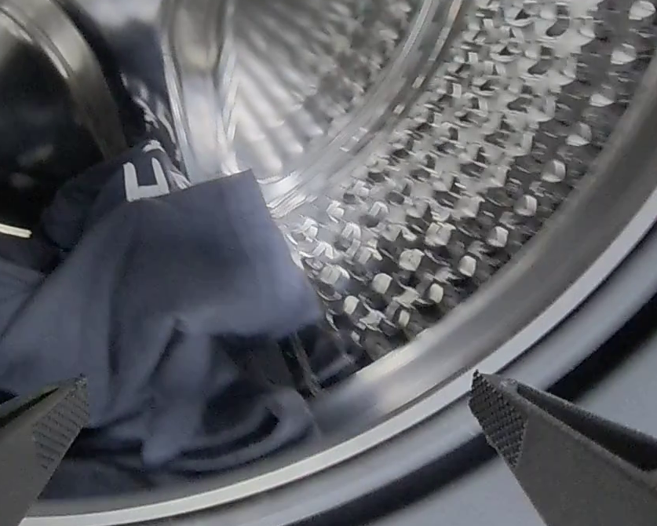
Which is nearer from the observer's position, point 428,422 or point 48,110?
point 428,422

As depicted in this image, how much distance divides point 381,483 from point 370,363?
52 millimetres

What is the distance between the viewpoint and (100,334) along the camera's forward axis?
154 millimetres

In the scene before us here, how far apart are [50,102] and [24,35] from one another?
0.161 ft

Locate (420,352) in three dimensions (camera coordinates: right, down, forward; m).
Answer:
(0.038, 0.037, 0.171)

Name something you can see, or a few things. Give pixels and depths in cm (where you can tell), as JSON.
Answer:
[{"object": "crumpled blue-grey garment", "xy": [146, 297], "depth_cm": 15.6}, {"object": "perforated steel drum", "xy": [493, 46]}]

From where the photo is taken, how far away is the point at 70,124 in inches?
8.59

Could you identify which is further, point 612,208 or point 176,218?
point 176,218

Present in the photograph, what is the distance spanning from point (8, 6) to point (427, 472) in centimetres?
29.1

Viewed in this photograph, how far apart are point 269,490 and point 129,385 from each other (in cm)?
7.0

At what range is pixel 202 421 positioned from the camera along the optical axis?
0.537 feet

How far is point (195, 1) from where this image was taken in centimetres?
18.6

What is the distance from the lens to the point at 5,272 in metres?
0.16

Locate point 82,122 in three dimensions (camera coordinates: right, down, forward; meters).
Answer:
(-0.155, -0.084, 0.216)

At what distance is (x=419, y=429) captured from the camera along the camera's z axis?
0.15 m

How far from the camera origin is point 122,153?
22.4 cm

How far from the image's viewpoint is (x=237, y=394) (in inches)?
6.56

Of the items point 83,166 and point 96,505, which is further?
point 83,166
